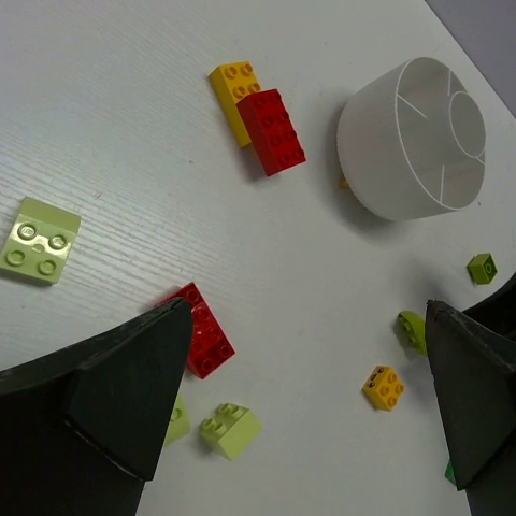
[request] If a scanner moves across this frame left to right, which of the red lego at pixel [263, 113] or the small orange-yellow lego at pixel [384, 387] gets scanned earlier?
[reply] the red lego
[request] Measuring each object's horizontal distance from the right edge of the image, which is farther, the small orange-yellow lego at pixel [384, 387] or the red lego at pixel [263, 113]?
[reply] the red lego
